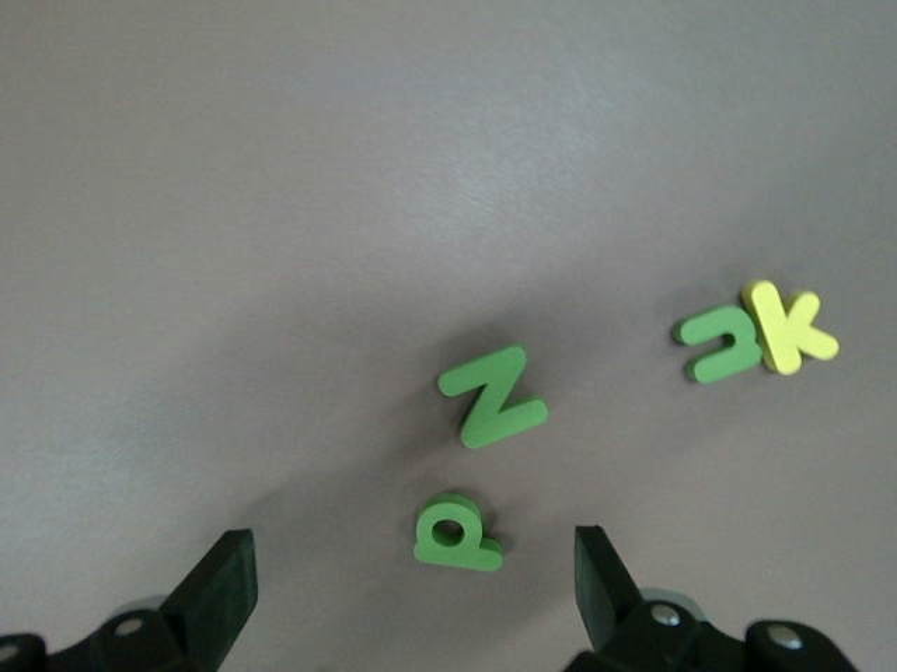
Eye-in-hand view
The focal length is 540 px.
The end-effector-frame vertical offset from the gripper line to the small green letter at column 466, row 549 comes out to 2.0 cm down.
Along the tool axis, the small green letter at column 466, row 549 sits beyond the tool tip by 2.9 cm.
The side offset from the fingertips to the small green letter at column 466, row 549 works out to 1.6 cm right.
